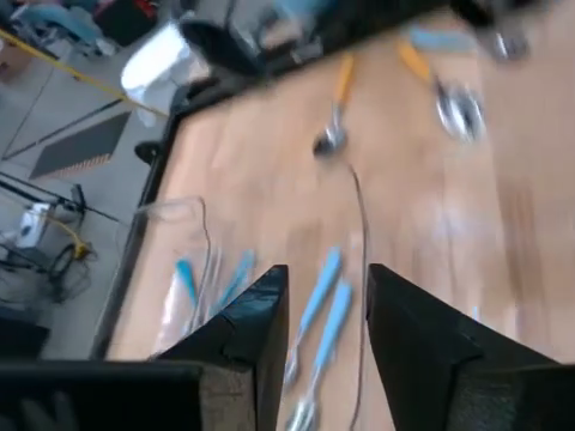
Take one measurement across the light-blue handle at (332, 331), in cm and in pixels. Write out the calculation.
Physical size ~ 8.8 cm
Opposite edges: (321, 368), (347, 284)
Size in the image = sqrt((347 - 321)**2 + (368 - 284)**2) = 88 px
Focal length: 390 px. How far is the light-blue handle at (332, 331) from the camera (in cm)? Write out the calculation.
Distance = focal length * physical size / size in the image = 390 * 8.8 / 88 = 39.0 cm
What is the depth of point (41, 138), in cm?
404.4
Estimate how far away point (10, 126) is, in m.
4.686
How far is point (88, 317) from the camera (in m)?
2.305
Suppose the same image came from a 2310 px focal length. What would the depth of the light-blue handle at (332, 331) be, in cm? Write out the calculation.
Distance = focal length * physical size / size in the image = 2310 * 8.8 / 88 = 231.0 cm
